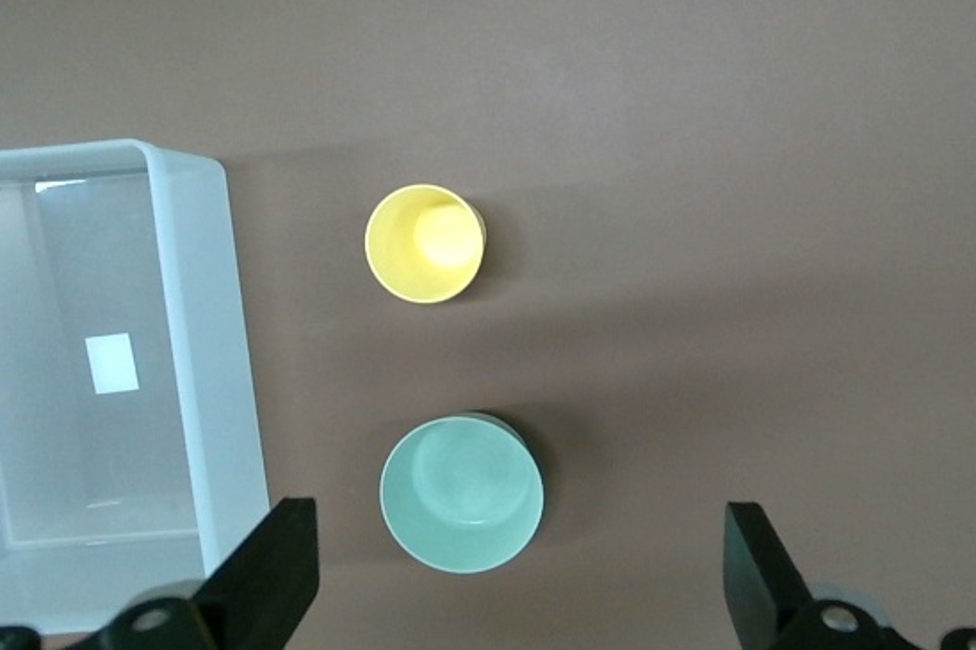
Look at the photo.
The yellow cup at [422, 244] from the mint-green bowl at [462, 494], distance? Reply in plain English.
Measured in 3D, the distance from the yellow cup at [422, 244] to the mint-green bowl at [462, 494] is 202 mm.
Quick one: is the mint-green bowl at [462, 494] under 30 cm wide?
yes
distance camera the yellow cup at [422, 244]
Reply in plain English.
The yellow cup at [422, 244] has a depth from the camera of 523 mm.
